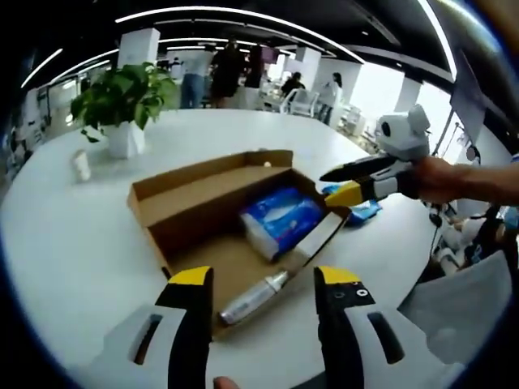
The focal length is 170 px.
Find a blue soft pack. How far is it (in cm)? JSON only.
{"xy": [278, 220], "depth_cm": 27.1}
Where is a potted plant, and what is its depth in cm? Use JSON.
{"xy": [143, 93], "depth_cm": 32.2}
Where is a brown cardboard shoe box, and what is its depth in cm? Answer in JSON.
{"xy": [186, 208], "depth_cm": 21.3}
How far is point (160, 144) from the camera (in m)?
0.502
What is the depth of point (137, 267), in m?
0.203
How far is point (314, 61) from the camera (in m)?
4.517
